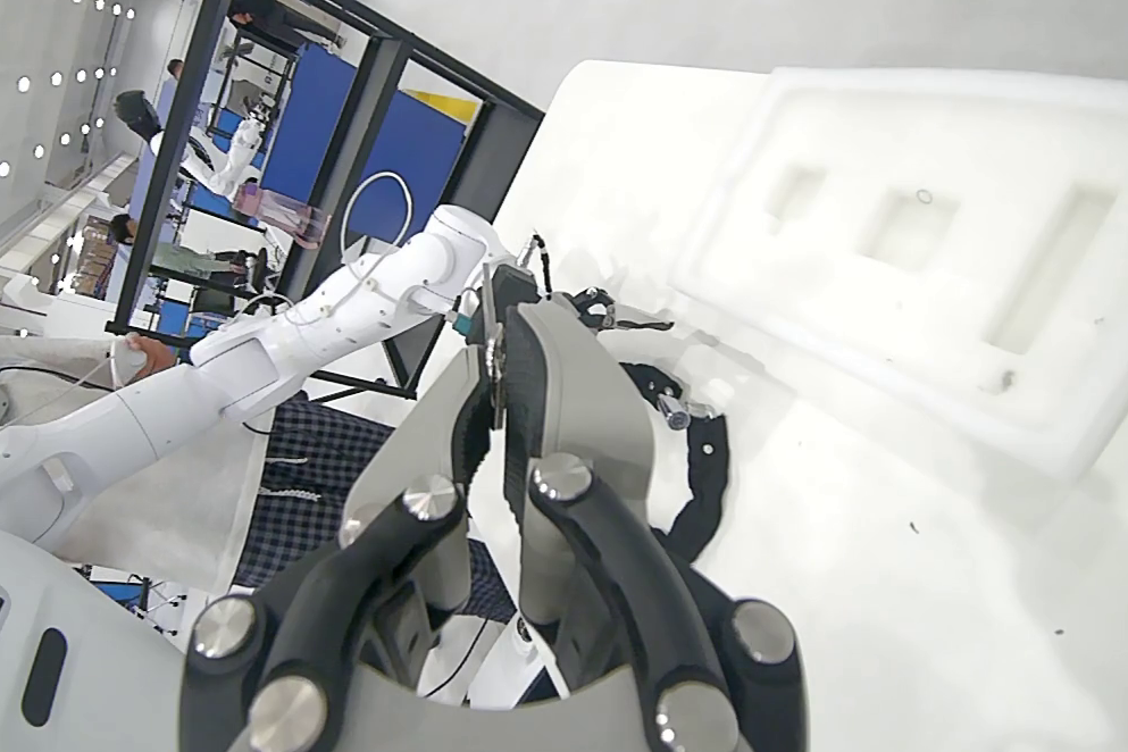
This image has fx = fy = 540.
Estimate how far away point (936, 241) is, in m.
0.330
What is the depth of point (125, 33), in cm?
530.1
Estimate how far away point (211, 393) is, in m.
0.607
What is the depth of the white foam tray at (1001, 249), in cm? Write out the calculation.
Real size ≈ 20.4 cm
Edge pixels: (881, 386), (1038, 75)
Size in the image = √((1038 − 881)² + (386 − 75)²) = 348 px
Depth = focal length × real size / size in the image = 540 × 20.4 / 348 = 31.7 cm
